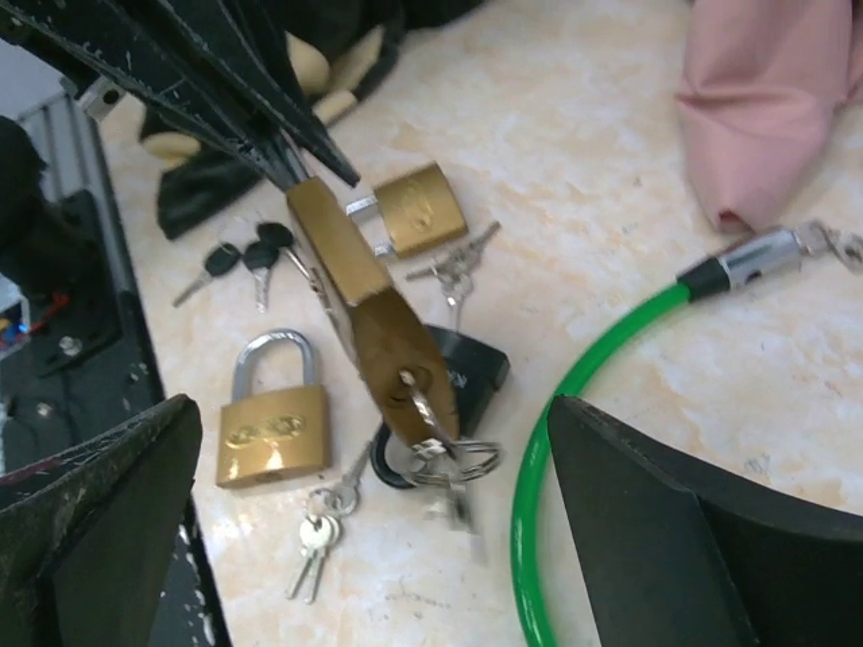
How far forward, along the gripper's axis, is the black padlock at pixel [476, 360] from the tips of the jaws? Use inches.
About 4 inches.
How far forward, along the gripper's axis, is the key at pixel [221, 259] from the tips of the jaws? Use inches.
About 10 inches.
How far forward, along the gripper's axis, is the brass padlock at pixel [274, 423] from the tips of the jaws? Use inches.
About 4 inches.
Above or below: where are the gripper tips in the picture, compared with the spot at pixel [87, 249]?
Below.
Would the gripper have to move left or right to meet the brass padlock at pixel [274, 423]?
Left.
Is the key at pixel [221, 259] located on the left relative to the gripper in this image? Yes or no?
Yes.
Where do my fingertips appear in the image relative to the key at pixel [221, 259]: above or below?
Below.
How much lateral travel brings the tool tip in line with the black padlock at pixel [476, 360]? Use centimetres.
Right 5 centimetres.
